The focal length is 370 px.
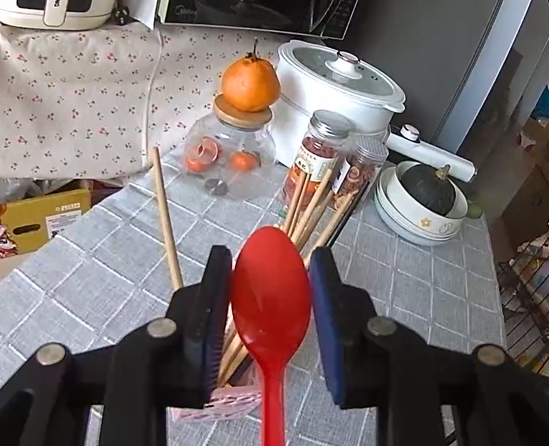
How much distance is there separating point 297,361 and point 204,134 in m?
0.315

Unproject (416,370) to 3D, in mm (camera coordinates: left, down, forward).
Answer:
(-29, 31, 68)

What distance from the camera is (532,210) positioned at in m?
1.097

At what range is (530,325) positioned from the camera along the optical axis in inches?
23.67

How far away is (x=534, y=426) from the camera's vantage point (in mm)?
53

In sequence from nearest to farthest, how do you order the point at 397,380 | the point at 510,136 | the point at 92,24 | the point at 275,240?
the point at 397,380
the point at 275,240
the point at 92,24
the point at 510,136

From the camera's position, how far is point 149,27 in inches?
21.93

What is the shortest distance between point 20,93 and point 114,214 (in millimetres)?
283

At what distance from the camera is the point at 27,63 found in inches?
17.23

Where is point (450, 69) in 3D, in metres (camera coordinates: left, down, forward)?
(-0.423, -0.349, 0.749)

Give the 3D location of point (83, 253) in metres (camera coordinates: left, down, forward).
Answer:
(0.217, 0.041, 0.380)

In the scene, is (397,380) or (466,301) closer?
(397,380)

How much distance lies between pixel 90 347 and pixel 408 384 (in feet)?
1.083

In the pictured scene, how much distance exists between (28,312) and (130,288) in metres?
0.117

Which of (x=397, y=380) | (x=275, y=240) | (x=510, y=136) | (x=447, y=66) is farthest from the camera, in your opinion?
(x=510, y=136)

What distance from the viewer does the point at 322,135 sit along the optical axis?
0.481 metres

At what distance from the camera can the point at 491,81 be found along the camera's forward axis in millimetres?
684

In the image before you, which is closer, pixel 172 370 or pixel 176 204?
pixel 172 370

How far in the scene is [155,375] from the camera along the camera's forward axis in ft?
0.228

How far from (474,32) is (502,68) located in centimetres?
10.5

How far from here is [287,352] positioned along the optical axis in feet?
0.358

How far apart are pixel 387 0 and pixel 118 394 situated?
1005 mm
